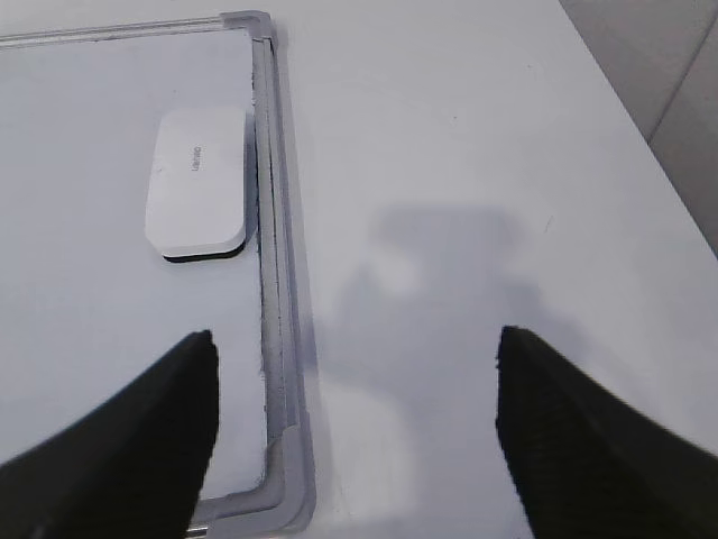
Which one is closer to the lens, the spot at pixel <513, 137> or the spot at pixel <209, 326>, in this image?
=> the spot at pixel <209, 326>
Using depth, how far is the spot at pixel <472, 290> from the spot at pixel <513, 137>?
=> around 5.9 in
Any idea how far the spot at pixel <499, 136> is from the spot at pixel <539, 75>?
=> around 3.5 in
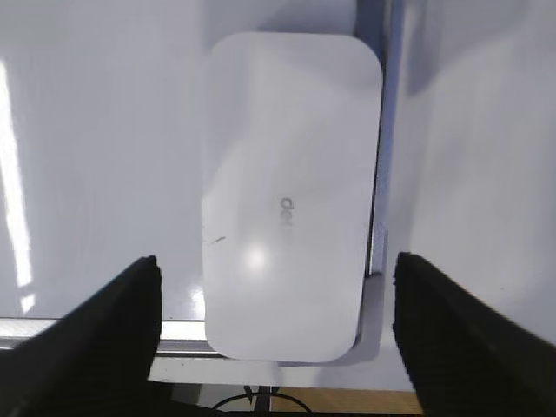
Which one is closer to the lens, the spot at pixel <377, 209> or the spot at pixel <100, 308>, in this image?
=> the spot at pixel <100, 308>
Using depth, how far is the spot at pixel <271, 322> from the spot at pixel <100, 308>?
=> around 3.6 in
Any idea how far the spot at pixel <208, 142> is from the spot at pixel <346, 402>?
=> around 6.9 in
